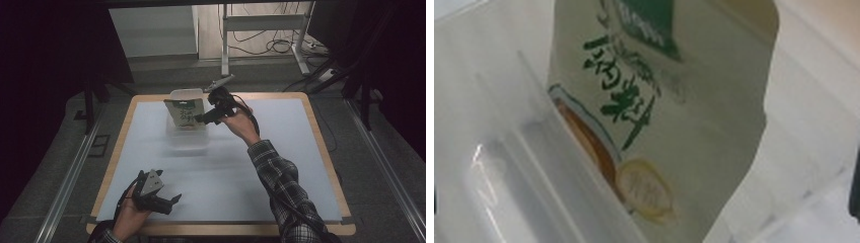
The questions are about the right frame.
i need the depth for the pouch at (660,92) The pouch at (660,92) lies at roughly 16.5 cm from the camera.
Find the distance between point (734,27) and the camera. The estimated depth of point (734,27) from the camera is 10.1 cm.
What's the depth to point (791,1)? Seen from the camera, point (791,1) lies at a depth of 28.0 cm.
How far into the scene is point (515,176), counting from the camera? Point (515,176) appears at a camera distance of 25.8 cm.
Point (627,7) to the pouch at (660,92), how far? Going straight from point (627,7) to the pouch at (660,92) covers 4.3 cm.
